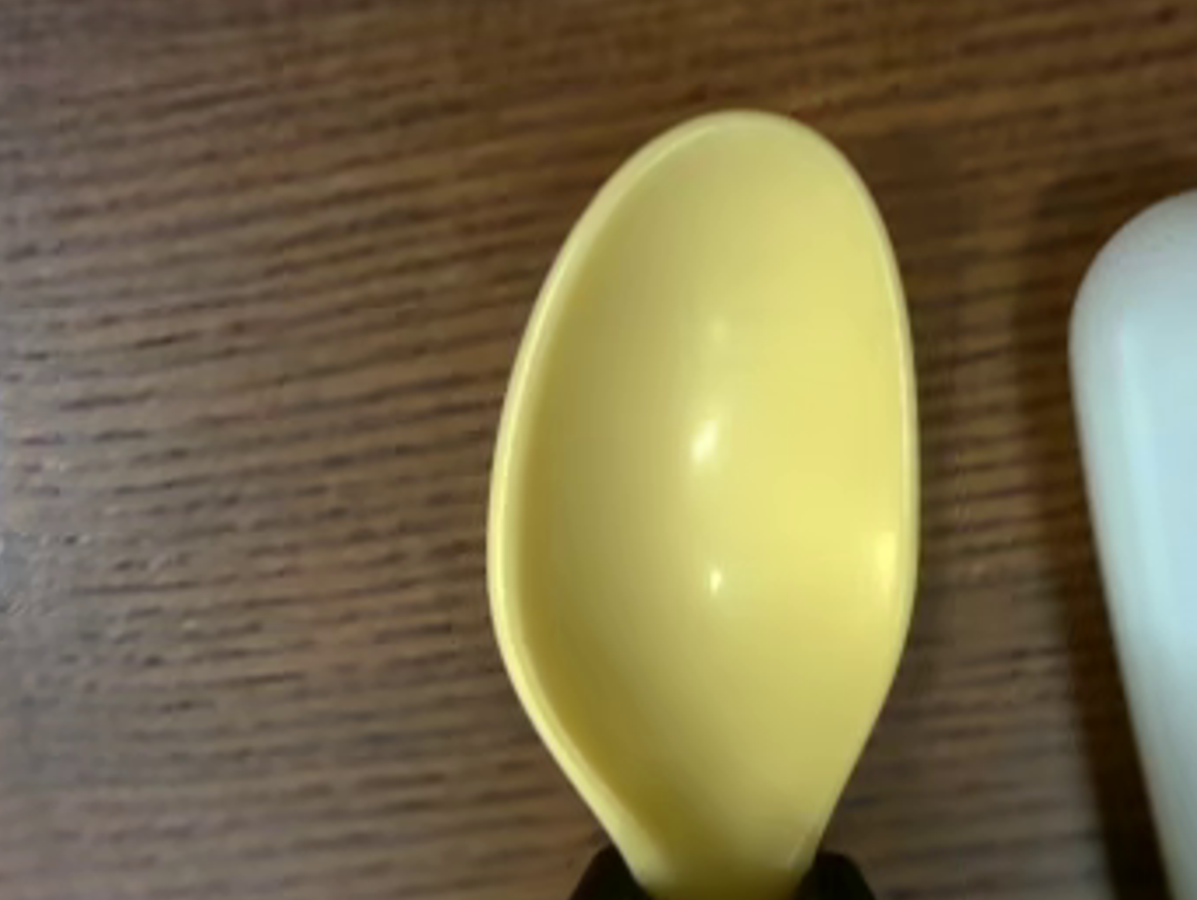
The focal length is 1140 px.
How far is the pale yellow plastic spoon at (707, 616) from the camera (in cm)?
8.6
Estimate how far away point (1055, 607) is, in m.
0.096
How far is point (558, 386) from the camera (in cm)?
8.4
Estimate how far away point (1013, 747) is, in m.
0.098
